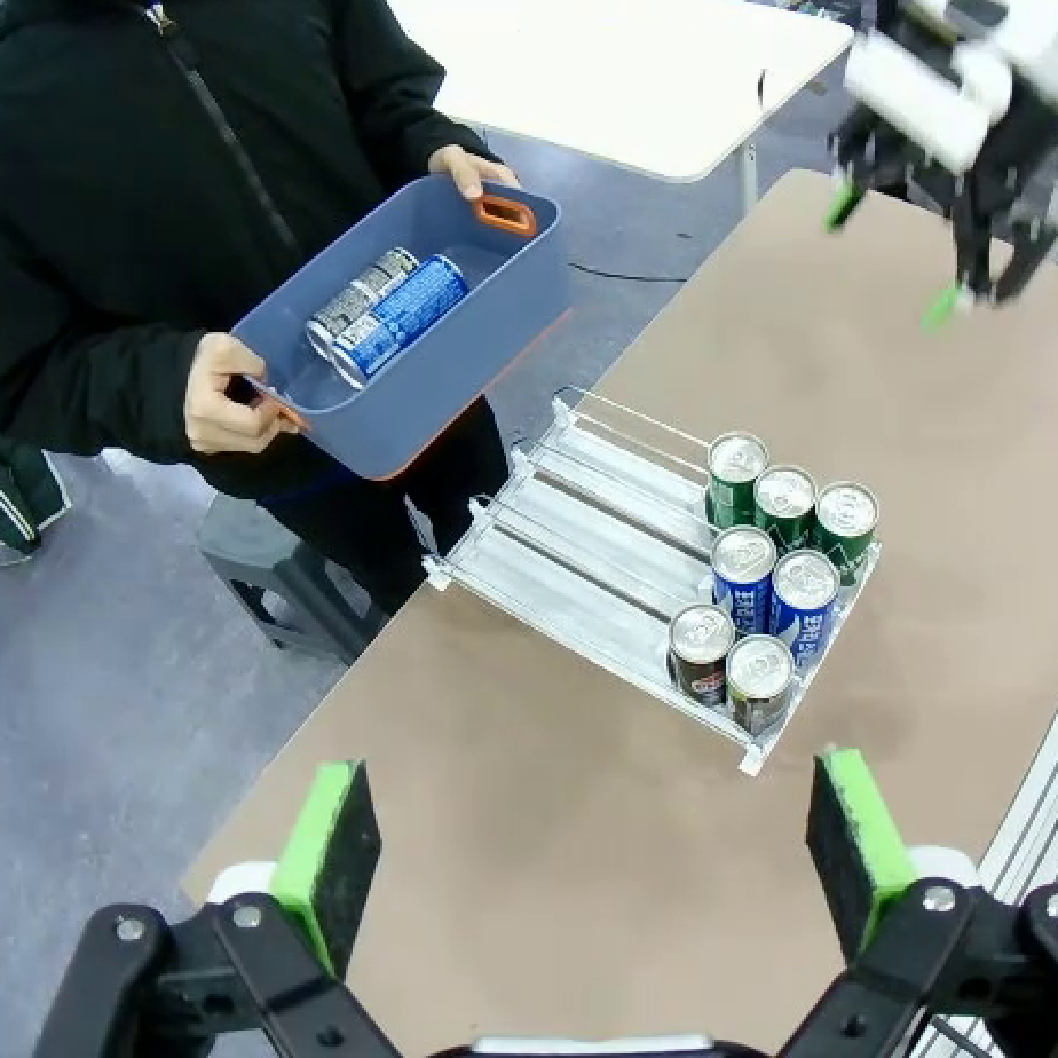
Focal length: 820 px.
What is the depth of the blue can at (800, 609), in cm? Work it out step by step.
True size ≈ 4.9 cm
Endpoints: (773, 608), (835, 611)
Apparent size = √((835 - 773)² + (611 - 608)²) = 62 px
Distance = focal length × true size / apparent size = 820 × 4.9 / 62 = 64.8 cm
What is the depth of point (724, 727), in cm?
69.9
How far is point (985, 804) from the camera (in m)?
0.635
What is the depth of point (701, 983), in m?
0.600
